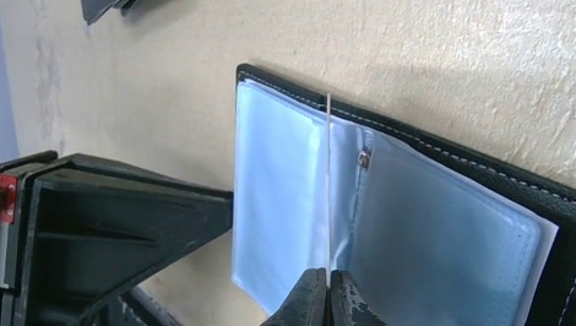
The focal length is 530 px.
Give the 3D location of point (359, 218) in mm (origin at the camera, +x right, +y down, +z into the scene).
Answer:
(24, 19, 177)

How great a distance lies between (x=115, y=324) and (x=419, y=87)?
0.374m

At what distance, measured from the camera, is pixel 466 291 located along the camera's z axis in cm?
14.2

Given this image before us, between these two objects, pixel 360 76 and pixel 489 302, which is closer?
pixel 489 302

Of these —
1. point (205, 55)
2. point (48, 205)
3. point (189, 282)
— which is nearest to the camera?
point (48, 205)

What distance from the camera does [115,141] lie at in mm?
389

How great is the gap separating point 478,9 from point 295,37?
0.264 ft

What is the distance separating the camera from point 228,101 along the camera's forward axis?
249 millimetres

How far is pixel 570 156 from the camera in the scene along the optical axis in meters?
0.121

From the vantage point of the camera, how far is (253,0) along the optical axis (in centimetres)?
22.3

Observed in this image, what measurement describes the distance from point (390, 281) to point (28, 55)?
51.8cm

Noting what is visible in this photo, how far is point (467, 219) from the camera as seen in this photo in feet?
0.455

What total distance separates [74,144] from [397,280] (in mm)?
389

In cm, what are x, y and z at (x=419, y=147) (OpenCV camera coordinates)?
(3.9, -0.4, 15.4)

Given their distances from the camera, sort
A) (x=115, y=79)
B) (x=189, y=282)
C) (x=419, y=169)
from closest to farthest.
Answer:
(x=419, y=169) < (x=189, y=282) < (x=115, y=79)

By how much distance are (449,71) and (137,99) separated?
23.9 cm

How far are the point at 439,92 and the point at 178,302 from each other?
24.3cm

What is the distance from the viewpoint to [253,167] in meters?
0.214

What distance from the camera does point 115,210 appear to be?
237 millimetres

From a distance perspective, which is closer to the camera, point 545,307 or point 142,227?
point 545,307

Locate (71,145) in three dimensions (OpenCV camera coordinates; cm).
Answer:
(-18.9, -1.5, 48.7)

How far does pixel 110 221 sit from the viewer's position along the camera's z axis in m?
0.238
